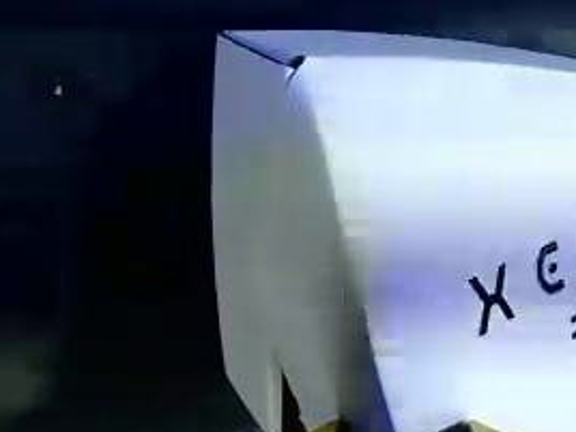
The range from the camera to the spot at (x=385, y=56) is 92 millimetres.
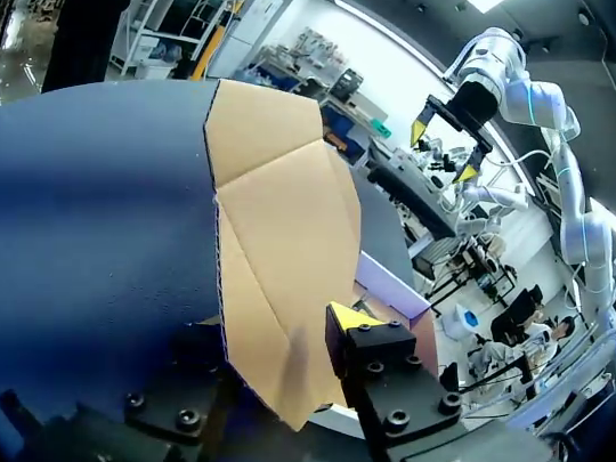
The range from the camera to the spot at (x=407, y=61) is 3510 millimetres.
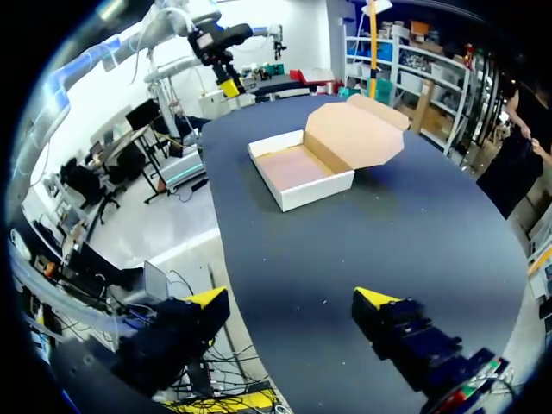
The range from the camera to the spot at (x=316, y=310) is 207 millimetres.
